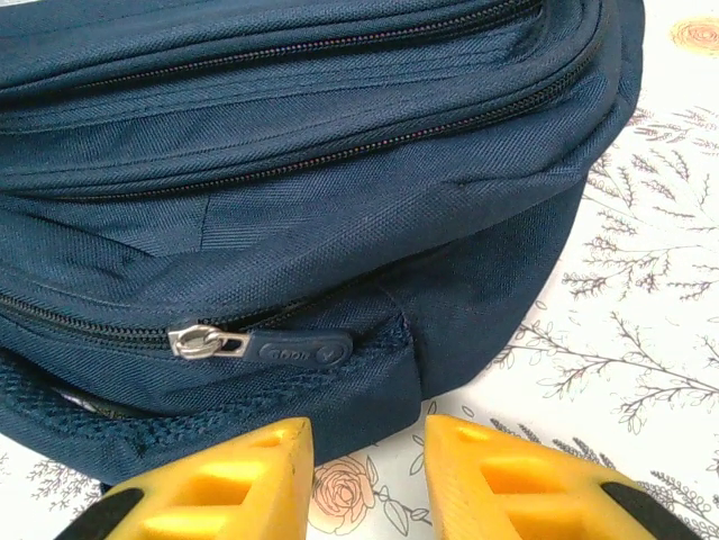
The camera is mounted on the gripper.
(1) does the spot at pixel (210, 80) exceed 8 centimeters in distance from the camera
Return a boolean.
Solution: true
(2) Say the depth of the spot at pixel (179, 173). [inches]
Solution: approximately 5 inches
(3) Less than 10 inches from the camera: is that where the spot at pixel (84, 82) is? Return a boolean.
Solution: true
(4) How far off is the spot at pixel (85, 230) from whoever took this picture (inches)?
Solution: approximately 5 inches
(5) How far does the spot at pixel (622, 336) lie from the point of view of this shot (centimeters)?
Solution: approximately 17 centimeters
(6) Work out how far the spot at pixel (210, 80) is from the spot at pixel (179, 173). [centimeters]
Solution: approximately 3 centimeters
